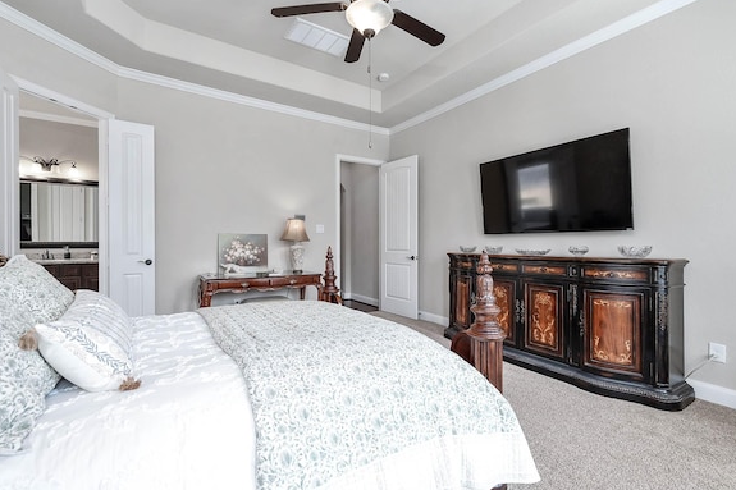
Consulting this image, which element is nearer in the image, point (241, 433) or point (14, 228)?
point (241, 433)

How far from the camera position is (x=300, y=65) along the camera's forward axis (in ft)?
13.9

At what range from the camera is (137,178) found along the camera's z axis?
3.64 metres

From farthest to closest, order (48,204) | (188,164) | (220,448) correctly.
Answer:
1. (48,204)
2. (188,164)
3. (220,448)

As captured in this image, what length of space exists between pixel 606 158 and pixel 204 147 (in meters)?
4.07

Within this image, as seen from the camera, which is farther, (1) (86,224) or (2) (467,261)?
(1) (86,224)

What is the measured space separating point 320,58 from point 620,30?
2.83m

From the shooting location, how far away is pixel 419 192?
16.7 feet

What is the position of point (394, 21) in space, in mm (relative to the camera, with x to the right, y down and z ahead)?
(187, -1570, 2527)

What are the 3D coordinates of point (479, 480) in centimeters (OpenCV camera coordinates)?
(41, 88, 137)

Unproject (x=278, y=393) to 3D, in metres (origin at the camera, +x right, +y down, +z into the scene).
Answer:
(-0.28, 0.46, 1.14)

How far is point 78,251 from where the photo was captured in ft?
16.8

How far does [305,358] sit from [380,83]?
4230 mm

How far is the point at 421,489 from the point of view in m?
1.27

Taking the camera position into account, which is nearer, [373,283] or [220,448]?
[220,448]

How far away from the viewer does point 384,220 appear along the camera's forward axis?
17.9 ft

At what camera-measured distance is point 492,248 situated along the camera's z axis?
404 cm

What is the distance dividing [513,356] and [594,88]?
2471 mm

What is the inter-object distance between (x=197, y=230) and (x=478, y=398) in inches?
146

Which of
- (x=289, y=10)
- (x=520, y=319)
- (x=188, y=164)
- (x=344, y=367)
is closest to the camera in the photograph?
(x=344, y=367)

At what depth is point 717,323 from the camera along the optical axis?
255 cm

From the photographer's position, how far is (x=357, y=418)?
121 centimetres

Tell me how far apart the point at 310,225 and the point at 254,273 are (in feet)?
3.49
